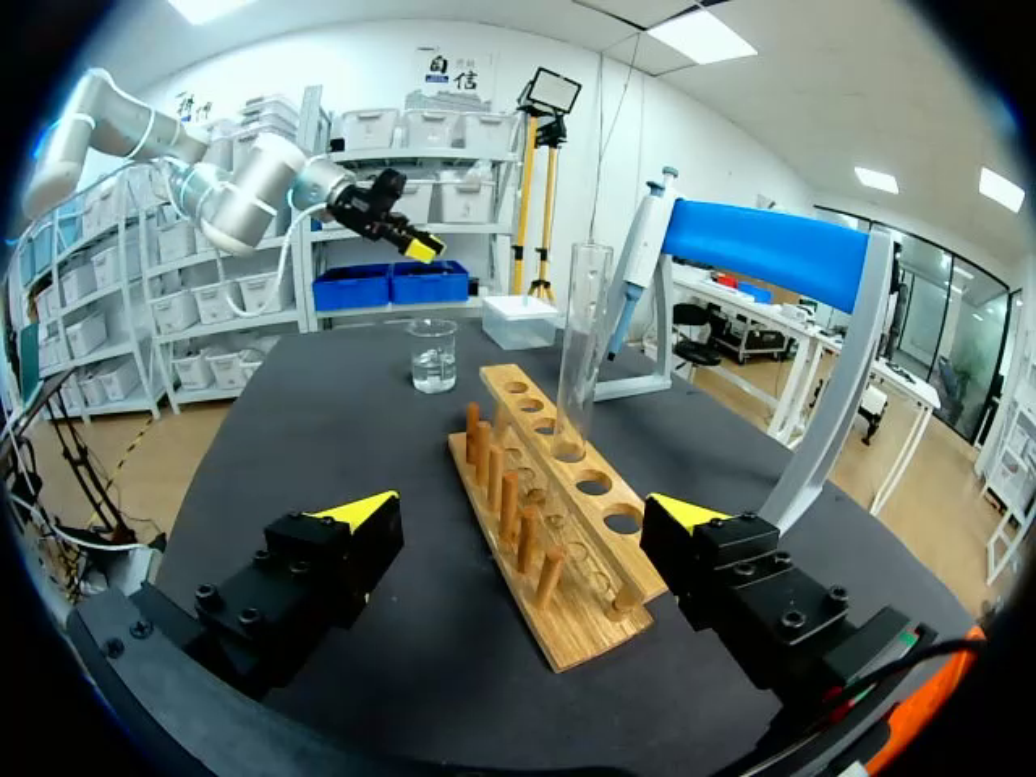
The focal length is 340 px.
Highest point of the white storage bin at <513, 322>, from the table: 7 centimeters
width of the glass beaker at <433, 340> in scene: 5 centimeters
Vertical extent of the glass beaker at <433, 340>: 8 centimeters
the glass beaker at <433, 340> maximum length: 10 centimeters
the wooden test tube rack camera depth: 19 centimeters
